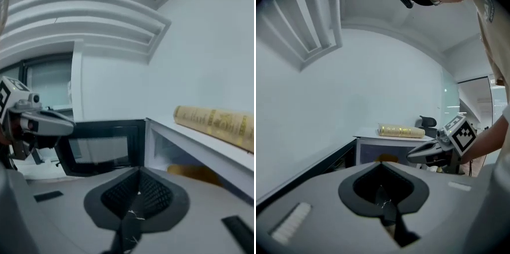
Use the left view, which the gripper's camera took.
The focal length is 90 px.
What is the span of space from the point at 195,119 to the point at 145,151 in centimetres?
21.2

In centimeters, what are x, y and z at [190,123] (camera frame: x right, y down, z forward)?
(11.5, -0.6, 13.4)

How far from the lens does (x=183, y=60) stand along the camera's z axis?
0.60 meters

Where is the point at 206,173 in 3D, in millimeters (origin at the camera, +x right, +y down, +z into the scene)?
(252, 157, 193)

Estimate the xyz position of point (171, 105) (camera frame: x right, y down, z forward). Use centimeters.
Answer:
(48.8, -23.6, 87.1)

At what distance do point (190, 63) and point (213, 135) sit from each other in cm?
86.5

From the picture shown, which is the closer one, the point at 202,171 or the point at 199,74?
the point at 202,171

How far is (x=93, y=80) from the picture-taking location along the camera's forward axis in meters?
0.97

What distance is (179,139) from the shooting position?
5.58 inches

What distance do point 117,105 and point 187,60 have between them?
0.95 meters

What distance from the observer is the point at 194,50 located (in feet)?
1.53

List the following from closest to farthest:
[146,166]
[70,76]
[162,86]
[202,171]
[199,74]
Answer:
1. [202,171]
2. [146,166]
3. [199,74]
4. [162,86]
5. [70,76]

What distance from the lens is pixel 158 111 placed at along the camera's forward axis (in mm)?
1096

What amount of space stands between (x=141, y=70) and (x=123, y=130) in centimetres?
118.3

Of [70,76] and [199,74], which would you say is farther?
[70,76]

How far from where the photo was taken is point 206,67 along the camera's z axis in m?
0.43

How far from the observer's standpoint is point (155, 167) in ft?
1.04

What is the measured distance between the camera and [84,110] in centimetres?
103.1

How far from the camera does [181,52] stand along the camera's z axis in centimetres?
59.8

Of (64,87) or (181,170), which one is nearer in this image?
(181,170)

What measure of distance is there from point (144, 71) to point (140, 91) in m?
0.33

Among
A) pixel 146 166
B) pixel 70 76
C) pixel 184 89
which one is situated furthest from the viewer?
pixel 70 76

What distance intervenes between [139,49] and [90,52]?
2.251ft
